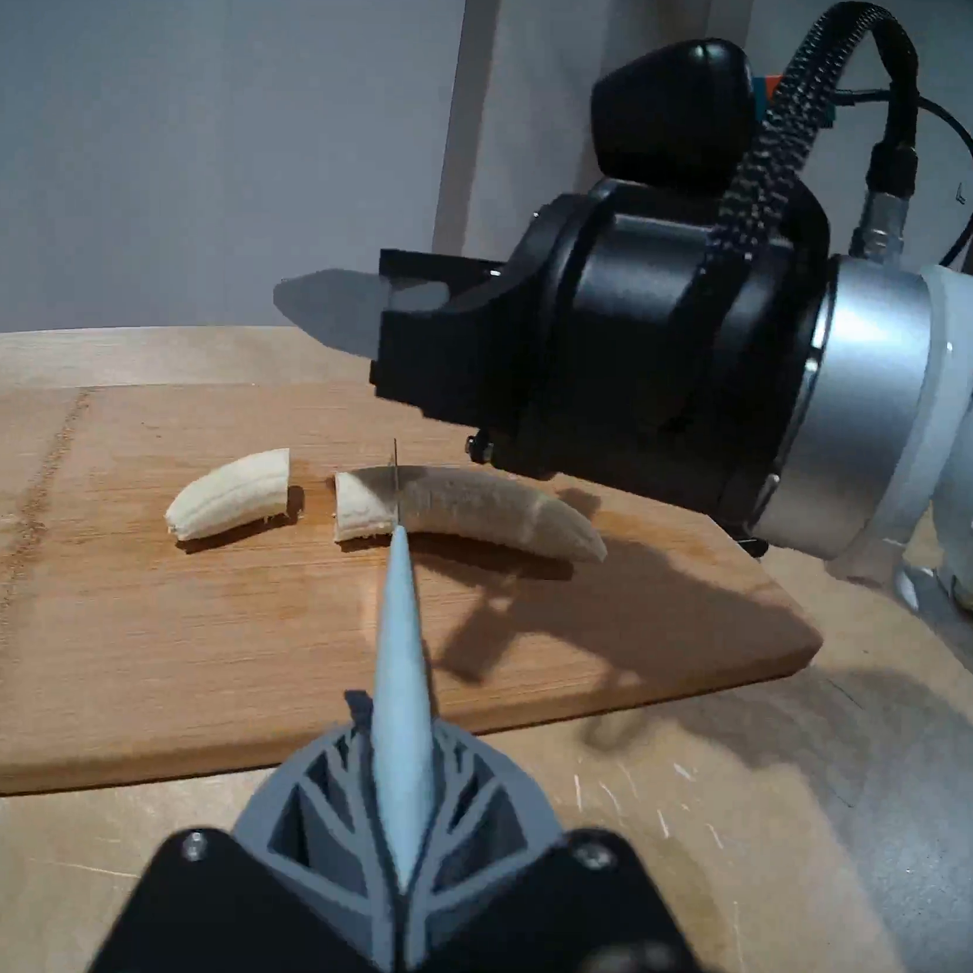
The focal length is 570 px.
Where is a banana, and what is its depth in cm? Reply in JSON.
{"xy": [445, 500], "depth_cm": 22.2}
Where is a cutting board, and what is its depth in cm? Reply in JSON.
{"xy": [38, 641], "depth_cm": 17.6}
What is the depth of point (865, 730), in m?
0.212
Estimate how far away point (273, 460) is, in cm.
23.1
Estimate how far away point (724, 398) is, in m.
0.121
